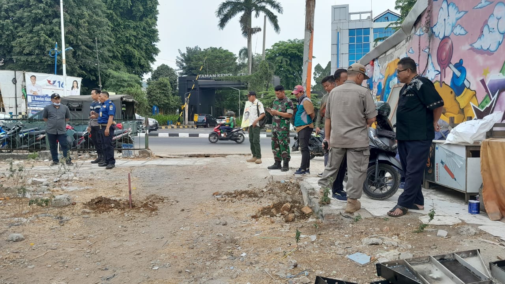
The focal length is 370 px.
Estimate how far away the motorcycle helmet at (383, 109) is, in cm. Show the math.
Edge pixels: (375, 108), (390, 108)
Actual size: about 19.7 cm
Size in the image = 390 - 375 = 15 px
Depth = focal length * actual size / size in the image = 370 * 19.7 / 15 = 485.9 cm
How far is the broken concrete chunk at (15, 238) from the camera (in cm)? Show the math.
Edge pixels: (7, 237), (24, 237)
Actual size: about 16.9 cm
Size in the image = 24 - 7 = 17 px
Depth = focal length * actual size / size in the image = 370 * 16.9 / 17 = 367.8 cm
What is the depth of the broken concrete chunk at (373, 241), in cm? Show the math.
Edge pixels: (361, 241), (382, 241)
Actual size: about 18.1 cm
Size in the image = 382 - 361 = 21 px
Depth = focal length * actual size / size in the image = 370 * 18.1 / 21 = 318.9 cm
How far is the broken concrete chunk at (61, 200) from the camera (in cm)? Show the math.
Edge pixels: (51, 202), (71, 199)
Actual size: about 27.8 cm
Size in the image = sqrt((71 - 51)^2 + (202 - 199)^2) = 20 px
Depth = focal length * actual size / size in the image = 370 * 27.8 / 20 = 514.3 cm
